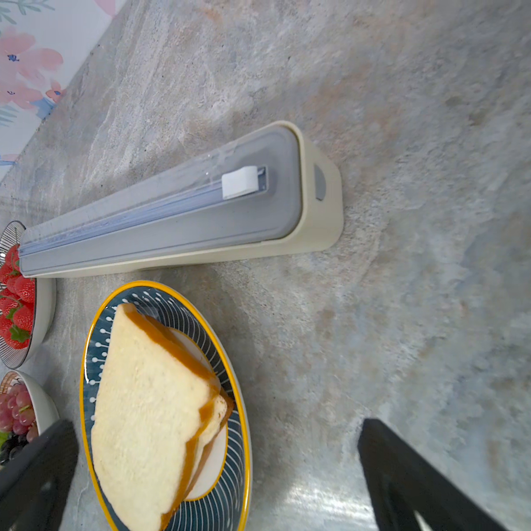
<question>If the gripper is at the image centre, which way, right or left, must it move in the image to get away from the long cream box at (x=167, y=221)?</question>
<answer>right</answer>
<question>Should a rope on the long cream box at (x=167, y=221) be pulled rightwards to centre it in the frame?</question>
<answer>yes</answer>
